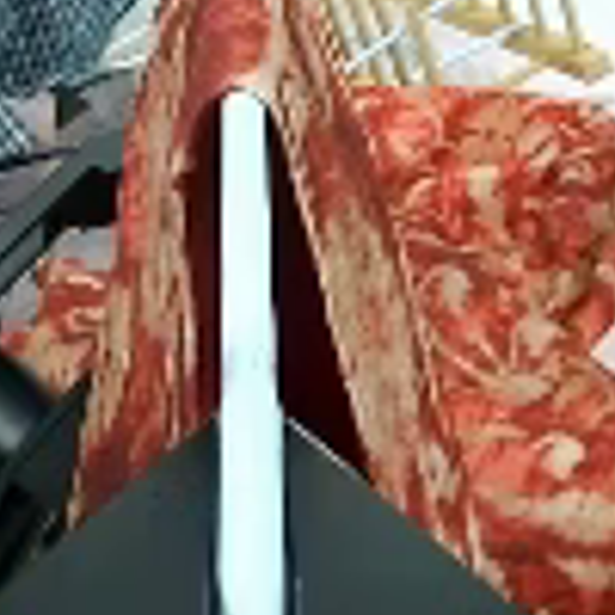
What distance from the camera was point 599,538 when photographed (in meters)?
0.570

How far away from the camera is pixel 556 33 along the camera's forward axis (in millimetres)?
1023

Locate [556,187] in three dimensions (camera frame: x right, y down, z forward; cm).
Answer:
(14.2, -6.9, 81.5)

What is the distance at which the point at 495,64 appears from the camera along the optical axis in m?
1.026

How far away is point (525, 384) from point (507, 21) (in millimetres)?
463

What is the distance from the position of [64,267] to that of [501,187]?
0.268 metres

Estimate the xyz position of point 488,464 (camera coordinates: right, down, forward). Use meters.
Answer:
(0.078, 0.068, 0.616)

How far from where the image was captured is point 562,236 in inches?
30.84

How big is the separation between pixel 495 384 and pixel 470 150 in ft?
0.791

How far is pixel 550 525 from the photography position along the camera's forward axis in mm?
581

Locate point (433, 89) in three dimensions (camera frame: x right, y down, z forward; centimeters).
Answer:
(8.2, -14.2, 92.1)

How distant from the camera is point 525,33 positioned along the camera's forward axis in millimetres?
1044

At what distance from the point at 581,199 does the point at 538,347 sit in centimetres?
13.6

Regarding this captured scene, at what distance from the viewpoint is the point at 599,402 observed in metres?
0.650

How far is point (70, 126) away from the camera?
3.919ft

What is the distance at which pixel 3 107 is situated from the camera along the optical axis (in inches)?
43.46
